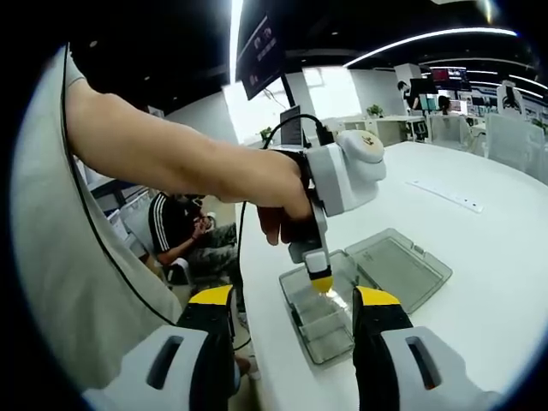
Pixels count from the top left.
What depth would a depth sensor at the camera report for the spot at pixel [341, 106]? 433 centimetres
What depth would a depth sensor at the camera report for the spot at pixel [390, 192]? 50 centimetres
What depth would a depth sensor at the camera report for the spot at pixel [281, 68]? 65 centimetres
What depth would a depth sensor at the camera report for the spot at pixel [262, 110]? 375 centimetres
